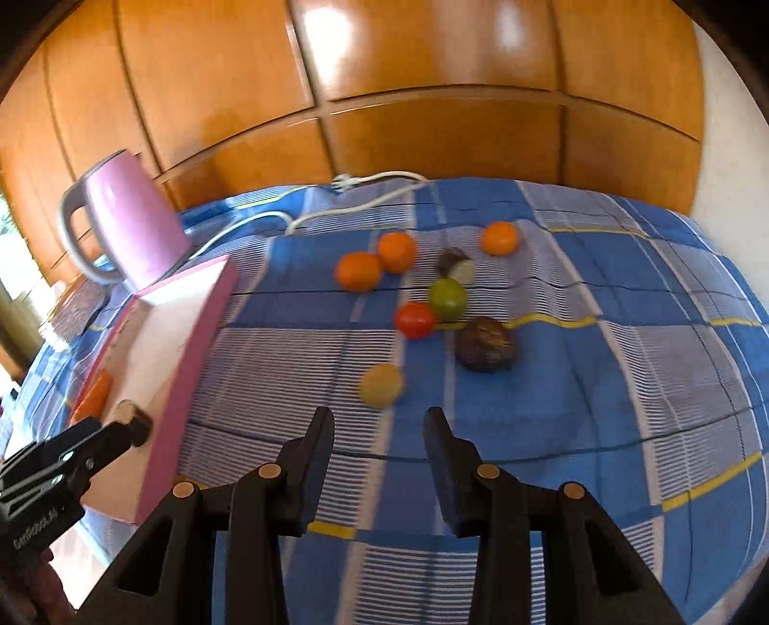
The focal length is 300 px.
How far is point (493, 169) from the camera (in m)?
0.41
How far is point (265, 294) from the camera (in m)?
0.29
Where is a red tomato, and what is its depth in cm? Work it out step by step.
Position in the image: (415, 319)
Opposite edges: (406, 303), (423, 337)
Size in pixels = sqrt((423 - 406)^2 + (337 - 303)^2) = 38 px
True size ≈ 2.7 cm
Distance from the camera = focal length * true size / size in pixels = 300 * 2.7 / 38 = 21.3 cm
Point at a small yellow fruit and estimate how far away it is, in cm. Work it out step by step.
Position in the image: (380, 387)
Opposite edges: (369, 405), (394, 364)
Size in pixels = sqrt((394 - 369)^2 + (405 - 364)^2) = 48 px
True size ≈ 3.0 cm
Distance from the camera = focal length * true size / size in pixels = 300 * 3.0 / 48 = 18.8 cm
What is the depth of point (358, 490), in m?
0.15
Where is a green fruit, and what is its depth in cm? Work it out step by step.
Position in the image: (447, 293)
Opposite edges: (448, 278), (448, 321)
Size in pixels = 321 - 278 = 43 px
True size ≈ 3.3 cm
Distance from the camera = focal length * true size / size in pixels = 300 * 3.3 / 43 = 23.0 cm
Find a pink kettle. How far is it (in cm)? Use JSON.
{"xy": [137, 229], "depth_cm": 31.4}
